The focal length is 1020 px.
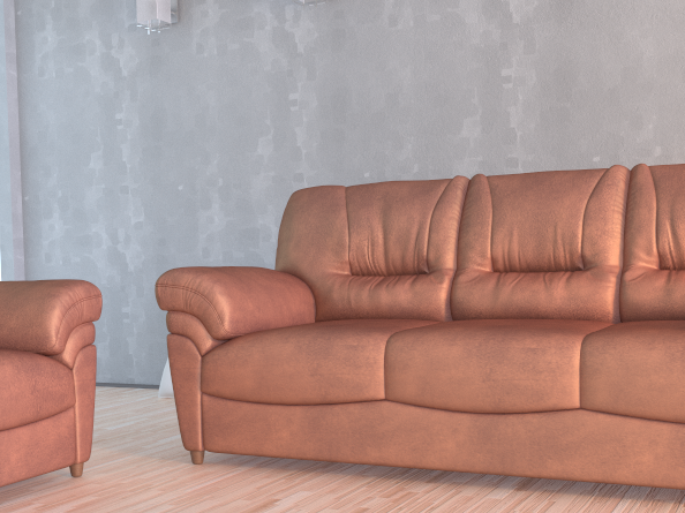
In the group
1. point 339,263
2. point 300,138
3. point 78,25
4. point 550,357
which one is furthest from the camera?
point 78,25

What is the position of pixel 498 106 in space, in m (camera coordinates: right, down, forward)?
(0.69, -0.66, 4.68)

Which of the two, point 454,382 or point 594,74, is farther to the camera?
point 594,74

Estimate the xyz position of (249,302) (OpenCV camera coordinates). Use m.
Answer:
(-0.31, 0.15, 3.38)

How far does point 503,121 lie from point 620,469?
2239 millimetres

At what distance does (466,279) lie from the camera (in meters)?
3.58

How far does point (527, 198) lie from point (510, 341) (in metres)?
0.86

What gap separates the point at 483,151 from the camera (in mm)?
4706

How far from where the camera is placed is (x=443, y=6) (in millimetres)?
4782

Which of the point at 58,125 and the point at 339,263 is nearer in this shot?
the point at 339,263

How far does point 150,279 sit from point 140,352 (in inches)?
15.9

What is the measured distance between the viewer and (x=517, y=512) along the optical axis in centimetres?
266

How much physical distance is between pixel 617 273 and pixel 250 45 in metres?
2.49

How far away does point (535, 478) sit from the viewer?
307 cm

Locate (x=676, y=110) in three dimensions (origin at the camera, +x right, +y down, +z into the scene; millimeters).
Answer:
(1359, -593, 4385)

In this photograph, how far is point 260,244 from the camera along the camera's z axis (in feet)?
17.0

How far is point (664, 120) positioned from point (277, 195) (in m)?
1.82

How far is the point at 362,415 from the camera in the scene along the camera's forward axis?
305 cm

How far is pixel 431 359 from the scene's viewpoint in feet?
9.68

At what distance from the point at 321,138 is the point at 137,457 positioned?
2098 millimetres

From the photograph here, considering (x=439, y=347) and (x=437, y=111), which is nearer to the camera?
(x=439, y=347)

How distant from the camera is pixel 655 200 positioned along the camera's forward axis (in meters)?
3.46

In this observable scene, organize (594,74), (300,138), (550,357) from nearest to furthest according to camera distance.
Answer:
(550,357)
(594,74)
(300,138)
